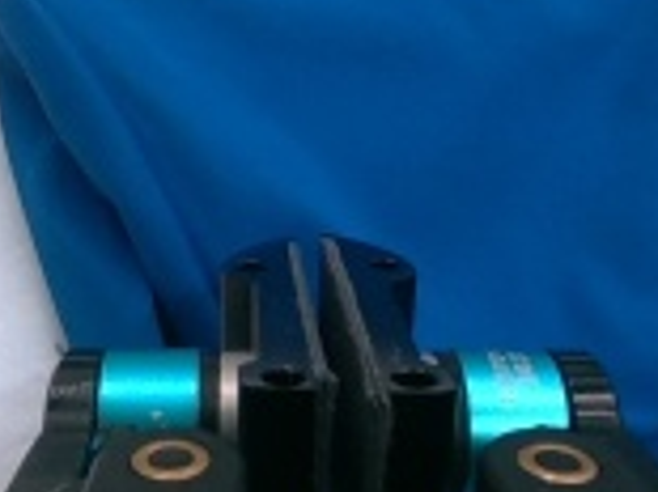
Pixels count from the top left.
Depth estimate for the point at <222, 184>, please. [mm] -> 121 millimeters
What's the as-the-crow-flies distance from the point at <159, 243> to the point at <426, 74> (mm)? -> 56 millimeters
Please estimate how far the point at <214, 455> lies from the point at <469, 214>. [mm] -> 73 millimeters
Between the point at <295, 379> and the point at <222, 184>, what's the distance (mm)? -> 44 millimeters
From the camera's point of view, is the point at <596, 48> or the point at <469, 214> farther away? -> the point at <596, 48>
What depth would a depth sensor at the camera report for the point at <426, 74> (mm)? -> 148 millimeters
